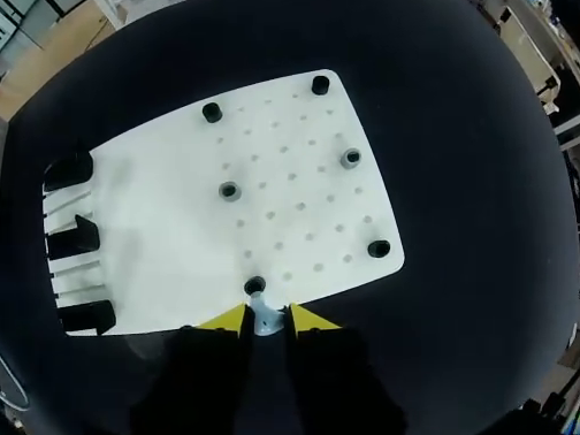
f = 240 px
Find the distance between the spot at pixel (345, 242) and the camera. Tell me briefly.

Relative to the camera, the spot at pixel (345, 242) sits at a depth of 15.1 cm.

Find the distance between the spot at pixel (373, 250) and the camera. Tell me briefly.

Relative to the camera, the spot at pixel (373, 250) sits at a depth of 14.4 cm.

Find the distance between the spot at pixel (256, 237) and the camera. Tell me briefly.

Relative to the camera, the spot at pixel (256, 237) sits at a depth of 14.9 cm.

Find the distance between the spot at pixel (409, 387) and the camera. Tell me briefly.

Relative to the camera, the spot at pixel (409, 387) sits at a depth of 14.6 cm.

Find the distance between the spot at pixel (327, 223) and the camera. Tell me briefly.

Relative to the camera, the spot at pixel (327, 223) sits at a depth of 15.1 cm.

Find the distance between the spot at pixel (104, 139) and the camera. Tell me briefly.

Relative to the camera, the spot at pixel (104, 139) sits at a depth of 16.1 cm.

